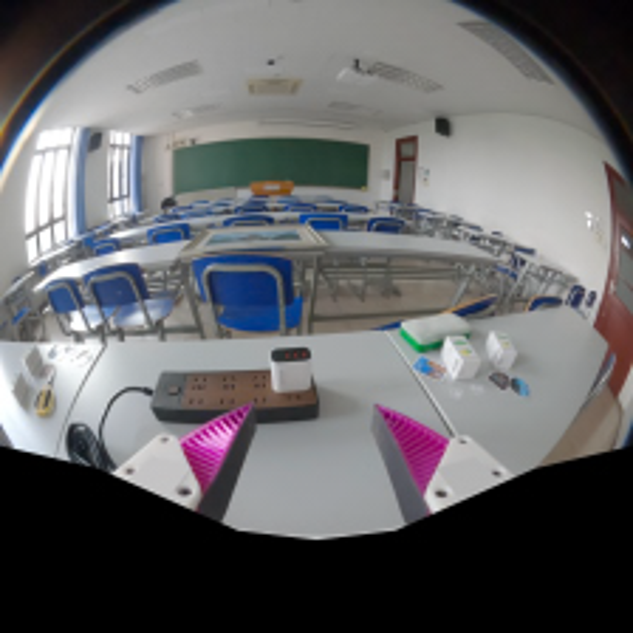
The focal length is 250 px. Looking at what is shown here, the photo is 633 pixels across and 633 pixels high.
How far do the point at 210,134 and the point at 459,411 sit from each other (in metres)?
7.376

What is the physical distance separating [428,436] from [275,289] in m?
0.800

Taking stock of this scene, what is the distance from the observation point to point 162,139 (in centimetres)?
441.4

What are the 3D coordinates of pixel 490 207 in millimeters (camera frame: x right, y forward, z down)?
(2996, 3158, -1863)

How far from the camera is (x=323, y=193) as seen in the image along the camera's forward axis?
6.366 m

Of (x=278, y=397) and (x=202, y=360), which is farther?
(x=202, y=360)

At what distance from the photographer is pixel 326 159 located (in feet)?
19.285

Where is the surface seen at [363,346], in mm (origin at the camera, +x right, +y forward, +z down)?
(85, 445, 56)

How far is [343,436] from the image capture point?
0.913 feet

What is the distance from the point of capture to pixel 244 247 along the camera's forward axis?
3.122ft

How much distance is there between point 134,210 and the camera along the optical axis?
4923 mm

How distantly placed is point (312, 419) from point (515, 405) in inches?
13.67

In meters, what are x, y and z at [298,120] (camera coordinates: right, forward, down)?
(-0.509, 5.128, -5.319)

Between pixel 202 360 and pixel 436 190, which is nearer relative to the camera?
pixel 202 360

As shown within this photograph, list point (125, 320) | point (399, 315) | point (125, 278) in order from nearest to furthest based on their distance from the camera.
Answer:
point (125, 278)
point (125, 320)
point (399, 315)

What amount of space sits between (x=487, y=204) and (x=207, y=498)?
4.786 m

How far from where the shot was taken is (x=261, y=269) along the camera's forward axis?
80.2cm

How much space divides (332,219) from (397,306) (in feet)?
3.370

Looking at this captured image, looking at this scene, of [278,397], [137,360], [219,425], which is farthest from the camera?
[137,360]

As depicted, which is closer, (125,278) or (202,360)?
(202,360)

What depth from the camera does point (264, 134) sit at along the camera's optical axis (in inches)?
203.26

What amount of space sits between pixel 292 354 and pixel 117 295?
1066 mm

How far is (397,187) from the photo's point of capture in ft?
19.402
